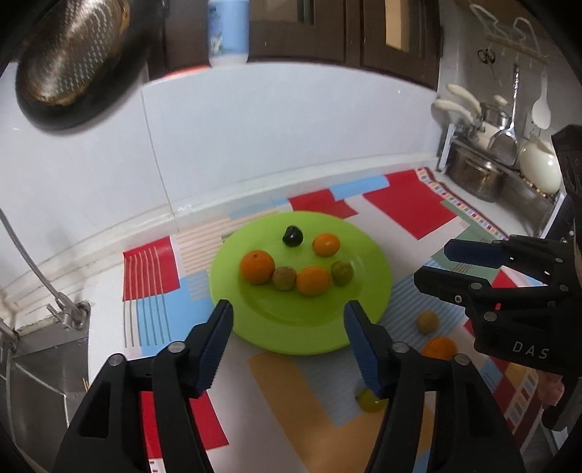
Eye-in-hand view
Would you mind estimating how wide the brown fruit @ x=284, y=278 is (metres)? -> The brown fruit @ x=284, y=278: about 0.026m.
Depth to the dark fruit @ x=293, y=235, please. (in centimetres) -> 29.5cm, roughly.
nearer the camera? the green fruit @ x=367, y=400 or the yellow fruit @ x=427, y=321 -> The green fruit is in front.
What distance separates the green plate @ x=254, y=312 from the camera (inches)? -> I'd estimate 8.9in.
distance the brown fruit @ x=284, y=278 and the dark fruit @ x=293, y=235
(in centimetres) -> Straight line: 7.3cm.
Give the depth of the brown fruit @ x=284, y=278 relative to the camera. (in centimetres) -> 24.2cm or so.
